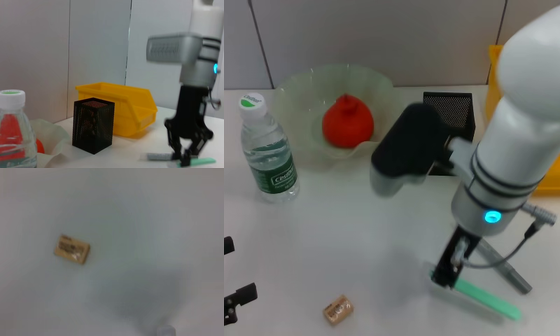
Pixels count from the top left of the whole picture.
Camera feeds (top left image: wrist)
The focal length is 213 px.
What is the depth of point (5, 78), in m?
0.503
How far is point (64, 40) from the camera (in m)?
0.647
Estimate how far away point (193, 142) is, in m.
0.387
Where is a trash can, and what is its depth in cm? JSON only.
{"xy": [119, 109], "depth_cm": 57.6}
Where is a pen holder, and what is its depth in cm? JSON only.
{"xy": [92, 124], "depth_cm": 47.7}
